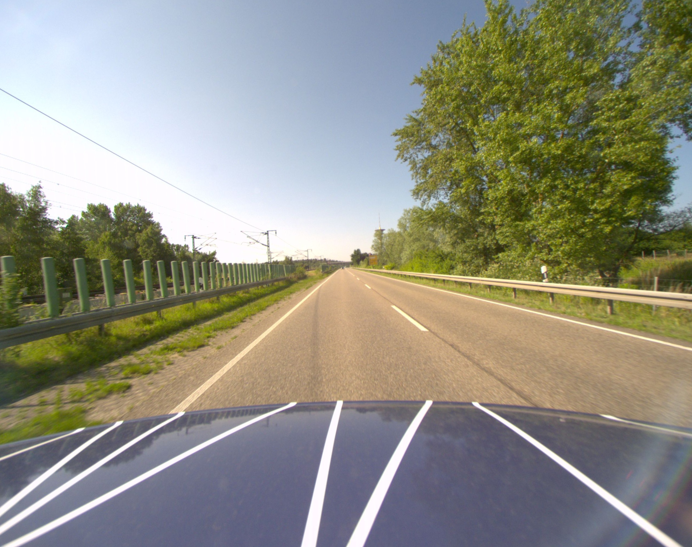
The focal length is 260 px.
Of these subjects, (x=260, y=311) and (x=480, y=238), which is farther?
(x=480, y=238)

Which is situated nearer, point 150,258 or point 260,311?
point 260,311

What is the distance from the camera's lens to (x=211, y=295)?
428 inches

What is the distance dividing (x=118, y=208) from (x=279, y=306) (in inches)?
3265

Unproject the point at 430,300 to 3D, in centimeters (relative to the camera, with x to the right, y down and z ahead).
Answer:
(387, 124, 1218)

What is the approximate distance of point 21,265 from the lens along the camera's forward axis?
3046 centimetres

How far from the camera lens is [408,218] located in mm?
51244

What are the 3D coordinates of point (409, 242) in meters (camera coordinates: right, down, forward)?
(10.45, -5.14, 43.77)

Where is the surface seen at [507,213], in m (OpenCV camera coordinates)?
(13.84, -5.19, 22.89)

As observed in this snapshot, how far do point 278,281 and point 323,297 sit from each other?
9410mm

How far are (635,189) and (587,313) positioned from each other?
31.0 feet

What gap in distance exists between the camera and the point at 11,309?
14.7 feet

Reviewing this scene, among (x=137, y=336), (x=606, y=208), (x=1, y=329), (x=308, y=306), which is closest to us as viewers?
(x=1, y=329)

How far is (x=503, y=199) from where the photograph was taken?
19.6 metres

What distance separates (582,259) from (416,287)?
9181mm

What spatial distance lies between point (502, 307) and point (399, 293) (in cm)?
612

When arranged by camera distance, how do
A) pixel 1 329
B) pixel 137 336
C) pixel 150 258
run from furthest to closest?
pixel 150 258 > pixel 137 336 > pixel 1 329

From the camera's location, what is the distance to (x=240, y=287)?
45.7ft

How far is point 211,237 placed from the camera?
43.6 m

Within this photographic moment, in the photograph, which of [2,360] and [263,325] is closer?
[2,360]

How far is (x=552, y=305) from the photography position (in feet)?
31.1

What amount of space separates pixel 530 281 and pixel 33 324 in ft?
54.5

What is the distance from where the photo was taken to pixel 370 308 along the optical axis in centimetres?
1042
